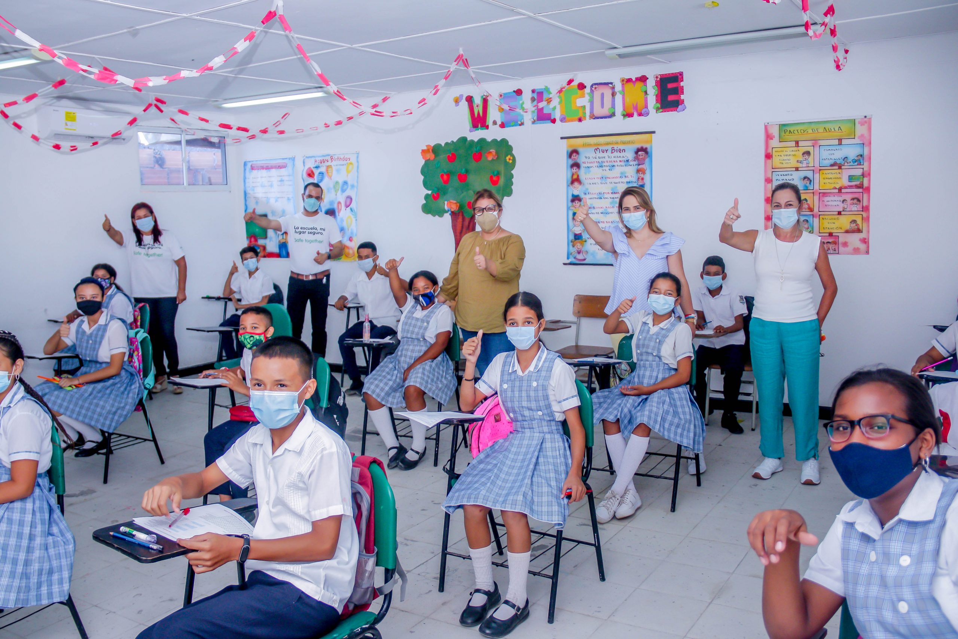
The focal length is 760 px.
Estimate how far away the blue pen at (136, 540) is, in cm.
172.7
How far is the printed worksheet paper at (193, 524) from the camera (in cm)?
191.0
